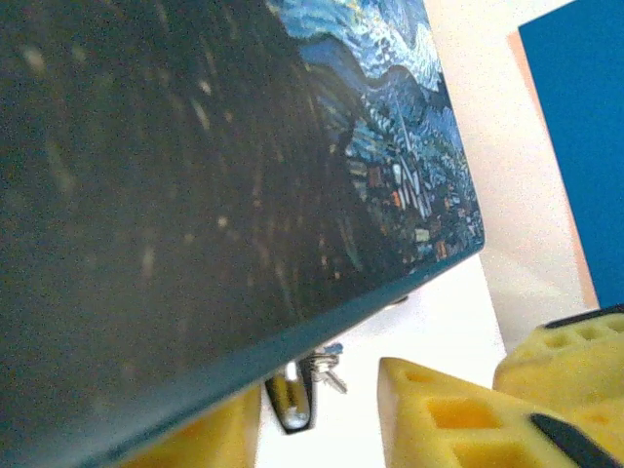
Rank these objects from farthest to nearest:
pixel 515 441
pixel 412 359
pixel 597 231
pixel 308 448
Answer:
pixel 597 231
pixel 412 359
pixel 308 448
pixel 515 441

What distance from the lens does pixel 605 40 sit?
496 mm

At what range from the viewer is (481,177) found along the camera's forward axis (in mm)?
581

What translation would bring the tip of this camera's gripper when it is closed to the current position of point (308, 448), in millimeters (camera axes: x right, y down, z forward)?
(-3, 46, 51)

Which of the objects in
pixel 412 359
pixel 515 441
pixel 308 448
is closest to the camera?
pixel 515 441

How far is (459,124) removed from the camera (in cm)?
58.8

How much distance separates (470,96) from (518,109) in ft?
0.232

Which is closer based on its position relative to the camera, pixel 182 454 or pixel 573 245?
pixel 182 454

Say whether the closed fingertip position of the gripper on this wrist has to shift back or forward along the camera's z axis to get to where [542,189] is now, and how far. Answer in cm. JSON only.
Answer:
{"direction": "forward", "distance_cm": 45.1}

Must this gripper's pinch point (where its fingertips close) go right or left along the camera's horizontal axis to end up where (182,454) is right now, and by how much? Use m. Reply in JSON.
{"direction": "left", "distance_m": 0.022}

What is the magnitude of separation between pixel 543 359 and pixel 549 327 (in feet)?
0.083

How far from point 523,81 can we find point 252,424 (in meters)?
0.620

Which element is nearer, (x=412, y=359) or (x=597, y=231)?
(x=412, y=359)

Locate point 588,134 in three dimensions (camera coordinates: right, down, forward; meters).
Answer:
(0.374, -0.135, 0.514)

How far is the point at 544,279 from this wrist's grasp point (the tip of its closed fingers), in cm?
57.1

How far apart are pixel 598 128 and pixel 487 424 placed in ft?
1.947

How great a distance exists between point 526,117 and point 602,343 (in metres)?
0.503

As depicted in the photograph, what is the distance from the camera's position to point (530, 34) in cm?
53.5

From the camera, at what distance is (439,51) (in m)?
0.592

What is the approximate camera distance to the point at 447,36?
58.4 cm

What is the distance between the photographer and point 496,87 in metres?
0.560

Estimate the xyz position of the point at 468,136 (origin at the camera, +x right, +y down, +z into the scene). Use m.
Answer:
(0.238, -0.149, 0.583)

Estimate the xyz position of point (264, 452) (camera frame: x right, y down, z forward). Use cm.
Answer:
(-1.6, 7.3, 12.6)

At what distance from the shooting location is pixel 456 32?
57.8cm

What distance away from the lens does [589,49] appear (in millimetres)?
505

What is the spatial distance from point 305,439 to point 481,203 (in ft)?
1.736
